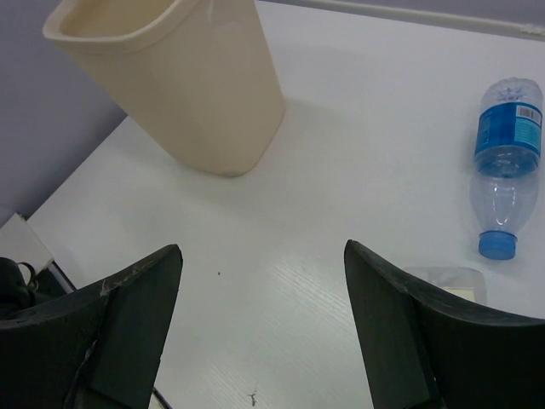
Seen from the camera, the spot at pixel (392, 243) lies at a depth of 16 inches.
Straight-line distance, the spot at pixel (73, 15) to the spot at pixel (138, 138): 11 inches.
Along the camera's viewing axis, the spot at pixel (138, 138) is 26 inches out.
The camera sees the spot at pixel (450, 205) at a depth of 16 inches.
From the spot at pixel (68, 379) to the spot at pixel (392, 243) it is 15 inches.
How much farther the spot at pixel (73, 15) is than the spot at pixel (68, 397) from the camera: 13 inches.
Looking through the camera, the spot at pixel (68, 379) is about 3 inches away.
